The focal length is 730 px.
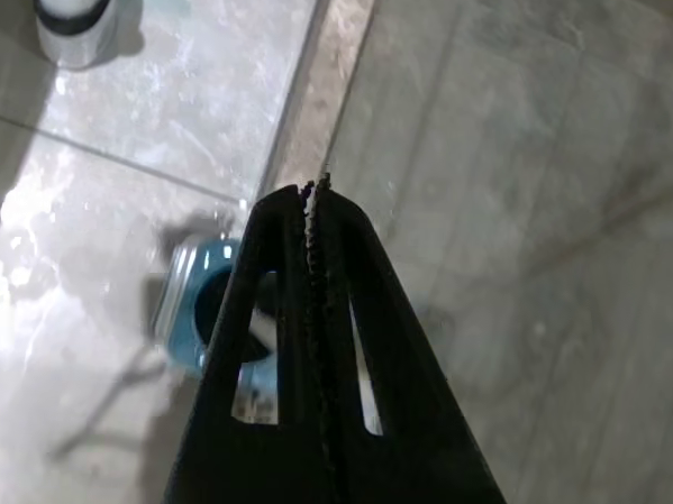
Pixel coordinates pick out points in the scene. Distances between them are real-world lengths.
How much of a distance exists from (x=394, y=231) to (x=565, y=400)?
27.5 cm

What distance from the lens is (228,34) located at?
2.332ft

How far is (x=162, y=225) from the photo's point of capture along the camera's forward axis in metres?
0.693

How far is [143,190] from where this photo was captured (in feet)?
2.251

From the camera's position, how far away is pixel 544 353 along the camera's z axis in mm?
825

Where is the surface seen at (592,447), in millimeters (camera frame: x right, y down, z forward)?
(278, 216, 848)

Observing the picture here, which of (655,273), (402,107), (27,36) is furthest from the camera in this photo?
(655,273)

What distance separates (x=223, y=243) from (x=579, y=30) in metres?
0.506

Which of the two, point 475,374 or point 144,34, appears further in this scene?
point 475,374

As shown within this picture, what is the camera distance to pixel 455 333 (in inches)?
31.04

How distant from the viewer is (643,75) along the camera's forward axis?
864 mm

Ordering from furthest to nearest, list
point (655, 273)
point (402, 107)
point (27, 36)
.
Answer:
1. point (655, 273)
2. point (402, 107)
3. point (27, 36)

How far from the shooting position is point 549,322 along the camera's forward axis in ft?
2.715

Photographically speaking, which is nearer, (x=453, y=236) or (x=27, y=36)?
(x=27, y=36)

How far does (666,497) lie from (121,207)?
69.5 cm

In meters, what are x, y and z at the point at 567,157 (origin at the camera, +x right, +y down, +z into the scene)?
(0.246, -0.103, 0.829)

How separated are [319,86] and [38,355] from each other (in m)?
0.368

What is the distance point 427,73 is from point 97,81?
33.3 cm

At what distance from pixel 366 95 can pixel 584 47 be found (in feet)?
0.869

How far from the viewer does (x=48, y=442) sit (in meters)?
0.664

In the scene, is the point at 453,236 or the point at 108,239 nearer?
the point at 108,239

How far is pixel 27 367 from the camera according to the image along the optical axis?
65.5cm

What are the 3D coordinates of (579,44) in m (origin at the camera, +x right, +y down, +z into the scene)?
(0.259, -0.227, 0.831)
